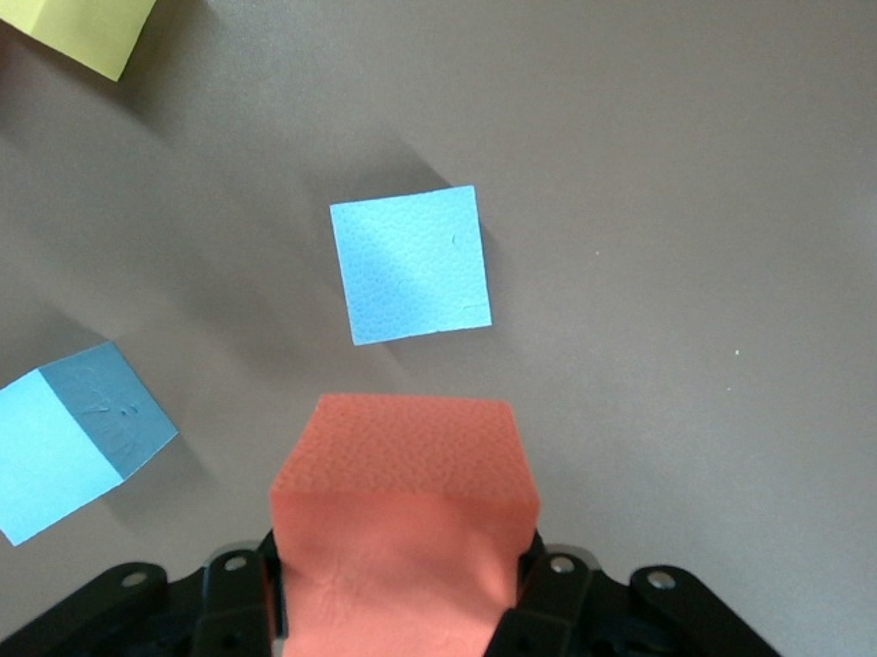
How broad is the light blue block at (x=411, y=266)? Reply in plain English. Best guess: 6.0 cm.
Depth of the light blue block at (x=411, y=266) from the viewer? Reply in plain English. It's roughly 22.0 cm from the lens.
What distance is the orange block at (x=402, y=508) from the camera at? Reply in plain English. Looks like 11.5 cm.
